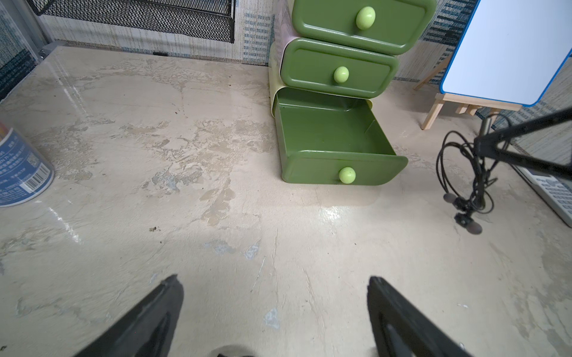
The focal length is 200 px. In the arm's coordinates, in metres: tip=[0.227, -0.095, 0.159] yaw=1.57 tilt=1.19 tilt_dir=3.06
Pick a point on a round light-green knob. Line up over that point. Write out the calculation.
Round light-green knob: at (366, 15)
Going straight down, the gripper lands at: (248, 324)
Gap right in the picture ≈ 0.108 m
Gap up in the picture ≈ 0.289 m
Picture right, in the arm's axes = (cos(yaw), sin(yaw)) = (cos(1.57), sin(1.57)) = (0.001, 1.000)
Picture up, in the arm's axes = (-sin(yaw), cos(yaw)) = (-1.000, 0.001)
Move = gap right × picture right + gap up × picture up = 0.108 × (0.001, 1.000) + 0.289 × (-1.000, 0.001) = (-0.289, 0.108) m
Target = tip + move = (0.227, -0.095) + (-0.289, 0.108) = (-0.062, 0.013) m
Distance to move = √((-0.289)² + 0.108²) = 0.309 m
Lined up before the move (within 0.02 m)? 0.309 ≥ 0.02, so no
